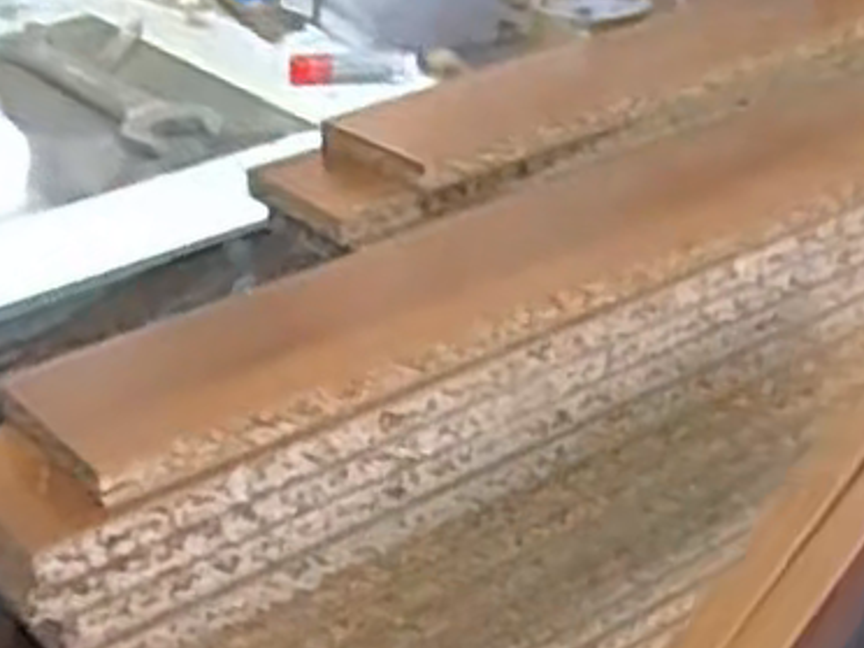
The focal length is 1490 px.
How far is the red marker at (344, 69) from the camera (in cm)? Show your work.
Opposite edges: (286, 70), (417, 65)
Physical size across the line of sight ≈ 9.3 cm
Size in the image = sqrt((417 - 286)^2 + (70 - 65)^2) = 131 px
Distance = focal length * physical size / size in the image = 1490 * 9.3 / 131 = 105.8 cm
